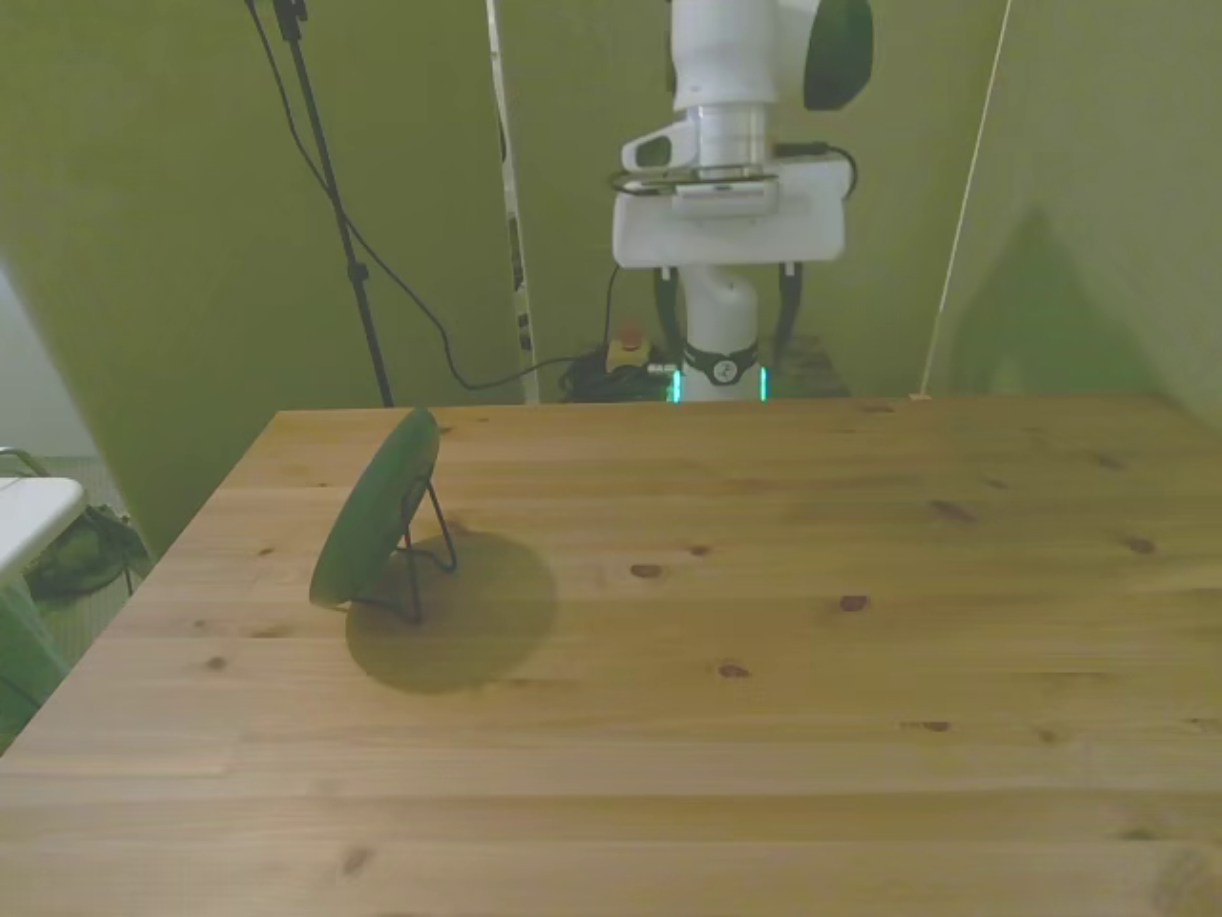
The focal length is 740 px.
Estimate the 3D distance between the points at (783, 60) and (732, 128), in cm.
11.1
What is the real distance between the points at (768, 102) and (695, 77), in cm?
6.0
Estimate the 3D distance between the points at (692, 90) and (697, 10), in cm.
5.4
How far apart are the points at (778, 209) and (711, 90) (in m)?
0.106
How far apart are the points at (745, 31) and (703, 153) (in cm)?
8.9
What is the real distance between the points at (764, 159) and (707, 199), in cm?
5.5
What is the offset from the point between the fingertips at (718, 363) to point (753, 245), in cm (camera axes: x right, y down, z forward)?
2.1, -9.2, -5.6
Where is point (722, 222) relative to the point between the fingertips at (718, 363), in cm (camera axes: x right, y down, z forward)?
-0.5, -11.1, -5.7
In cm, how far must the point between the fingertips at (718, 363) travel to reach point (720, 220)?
12.7
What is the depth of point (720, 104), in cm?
57.1
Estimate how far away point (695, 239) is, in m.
0.631
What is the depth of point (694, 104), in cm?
57.9
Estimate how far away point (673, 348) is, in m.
0.672
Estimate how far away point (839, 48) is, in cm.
61.6
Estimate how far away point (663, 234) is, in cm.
63.5
